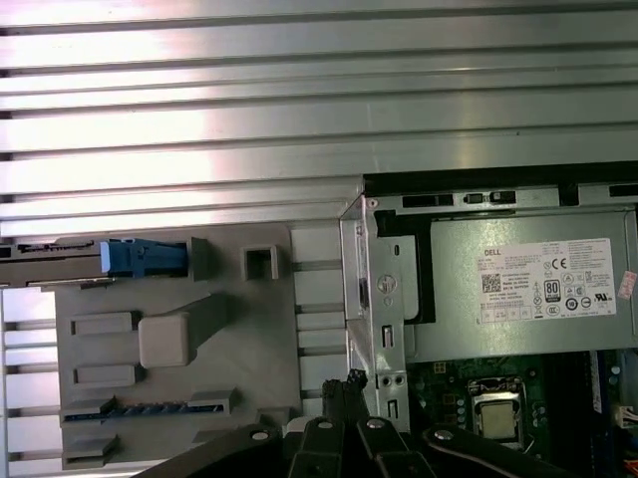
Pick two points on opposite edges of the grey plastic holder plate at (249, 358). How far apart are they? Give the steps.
True size: about 21.4 cm
Edges: (59, 350), (295, 336)
Size in the image = sqrt((295 - 59)^2 + (350 - 336)^2) = 236 px
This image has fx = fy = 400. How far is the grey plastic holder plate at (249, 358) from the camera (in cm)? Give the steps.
Depth = focal length * true size / size in the image = 400 * 21.4 / 236 = 36.3 cm
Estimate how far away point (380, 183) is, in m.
0.201
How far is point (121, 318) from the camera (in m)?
0.348
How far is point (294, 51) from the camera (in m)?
0.373
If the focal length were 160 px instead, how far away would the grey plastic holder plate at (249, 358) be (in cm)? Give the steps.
Depth = focal length * true size / size in the image = 160 * 21.4 / 236 = 14.5 cm
